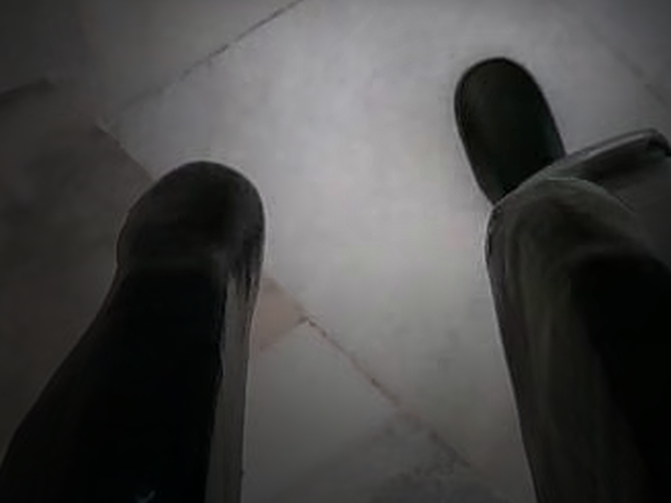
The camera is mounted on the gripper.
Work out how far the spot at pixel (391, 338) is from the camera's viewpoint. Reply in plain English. The distance between the lens and the spot at pixel (391, 338) is 0.690 metres.
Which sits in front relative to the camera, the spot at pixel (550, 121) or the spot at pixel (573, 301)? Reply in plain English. Looking at the spot at pixel (550, 121) and the spot at pixel (573, 301), the camera sits closer to the spot at pixel (573, 301).
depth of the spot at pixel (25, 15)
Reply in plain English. The photo places the spot at pixel (25, 15) at a depth of 0.652 metres.
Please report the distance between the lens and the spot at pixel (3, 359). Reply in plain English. Measured from the camera, the spot at pixel (3, 359) is 0.732 metres away.
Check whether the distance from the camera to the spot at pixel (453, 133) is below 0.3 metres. No.
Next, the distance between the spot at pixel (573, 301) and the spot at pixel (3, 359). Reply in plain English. As the crow flies, the spot at pixel (573, 301) to the spot at pixel (3, 359) is 0.731 metres.
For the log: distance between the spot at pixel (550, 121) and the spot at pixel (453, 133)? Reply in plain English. The distance from the spot at pixel (550, 121) to the spot at pixel (453, 133) is 0.075 metres.
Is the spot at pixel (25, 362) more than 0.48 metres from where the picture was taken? Yes.
